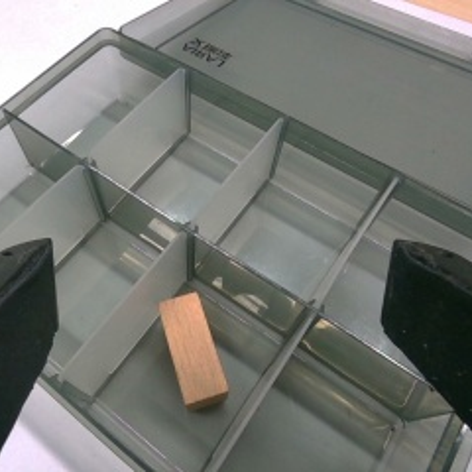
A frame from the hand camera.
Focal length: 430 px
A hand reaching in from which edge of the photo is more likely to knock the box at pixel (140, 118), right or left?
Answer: left
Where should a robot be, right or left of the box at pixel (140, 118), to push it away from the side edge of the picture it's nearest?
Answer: left
